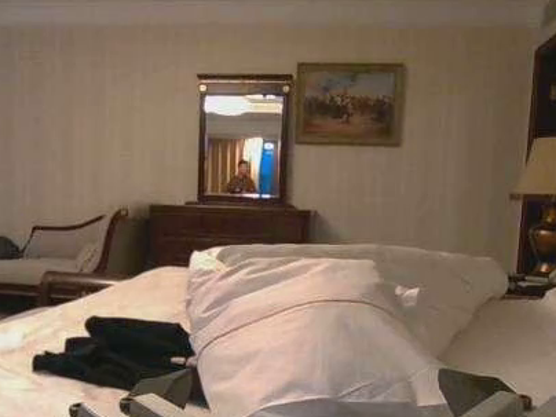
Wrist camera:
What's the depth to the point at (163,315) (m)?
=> About 1.458 m from the camera.
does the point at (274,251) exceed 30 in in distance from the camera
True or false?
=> True
